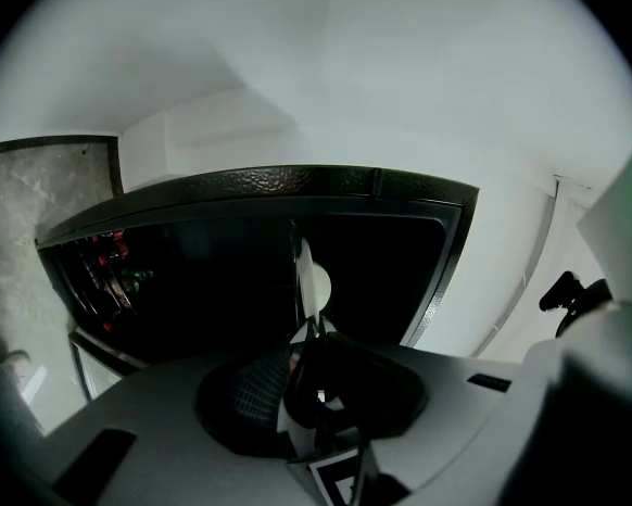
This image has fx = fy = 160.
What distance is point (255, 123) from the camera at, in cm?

39.8

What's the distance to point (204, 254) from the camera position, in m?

0.449

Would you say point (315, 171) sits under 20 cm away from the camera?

Yes

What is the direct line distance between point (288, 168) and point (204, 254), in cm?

48.2

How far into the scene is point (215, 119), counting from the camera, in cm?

37.6

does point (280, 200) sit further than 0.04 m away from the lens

Yes

